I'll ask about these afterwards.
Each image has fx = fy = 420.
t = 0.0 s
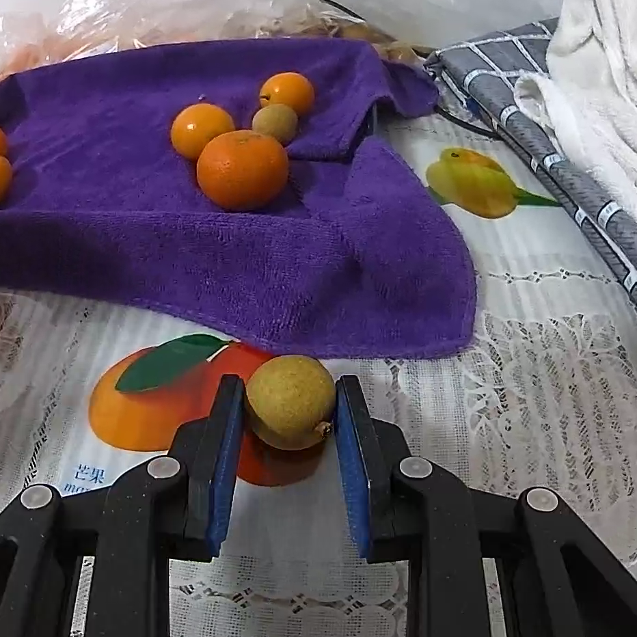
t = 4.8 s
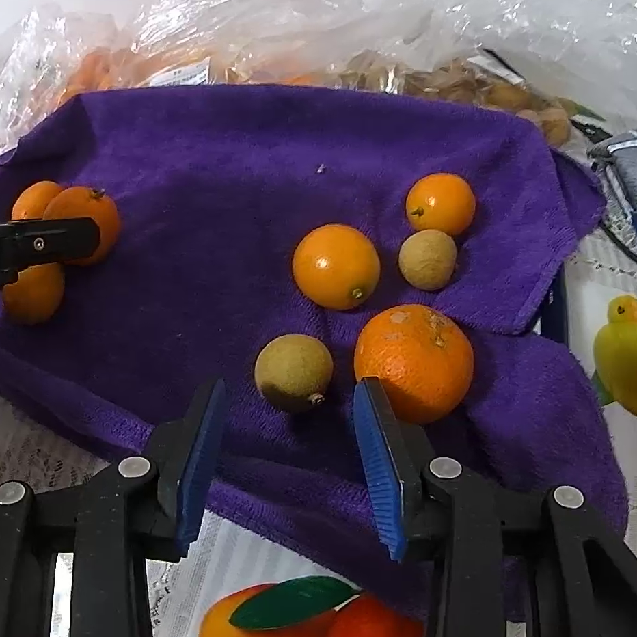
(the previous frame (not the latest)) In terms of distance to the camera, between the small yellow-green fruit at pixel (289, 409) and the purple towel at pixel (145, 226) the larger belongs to the purple towel.
